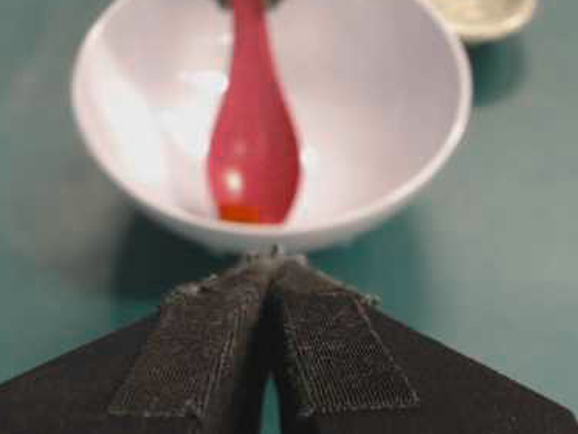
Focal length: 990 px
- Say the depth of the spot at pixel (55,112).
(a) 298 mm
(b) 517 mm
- (a) 298 mm
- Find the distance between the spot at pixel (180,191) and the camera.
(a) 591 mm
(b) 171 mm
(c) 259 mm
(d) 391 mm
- (c) 259 mm
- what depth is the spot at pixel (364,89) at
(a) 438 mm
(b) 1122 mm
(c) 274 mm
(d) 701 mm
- (c) 274 mm
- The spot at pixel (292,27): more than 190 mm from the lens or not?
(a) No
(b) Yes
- (b) Yes
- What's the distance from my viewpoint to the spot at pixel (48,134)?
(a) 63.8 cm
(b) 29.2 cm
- (b) 29.2 cm
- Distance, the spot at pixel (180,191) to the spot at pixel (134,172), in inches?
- 0.6 in
